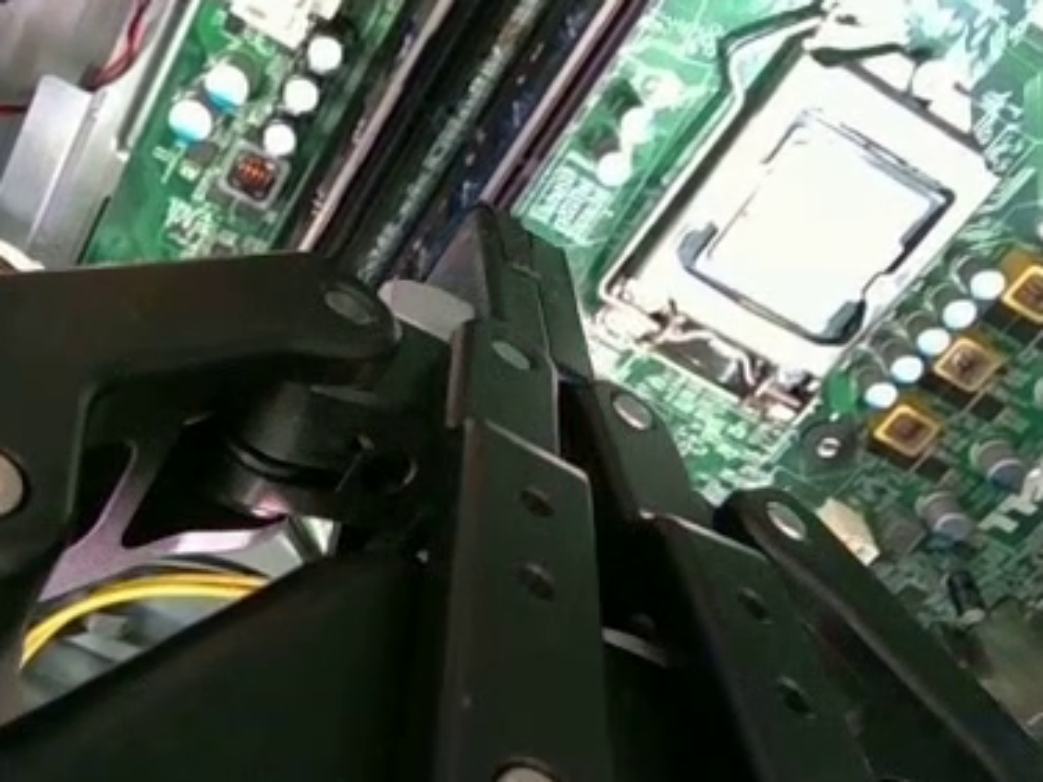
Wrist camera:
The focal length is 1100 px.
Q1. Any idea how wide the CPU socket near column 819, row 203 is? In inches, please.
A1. ~2.6 in.

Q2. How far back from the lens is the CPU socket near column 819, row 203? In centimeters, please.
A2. ~20.3 cm.

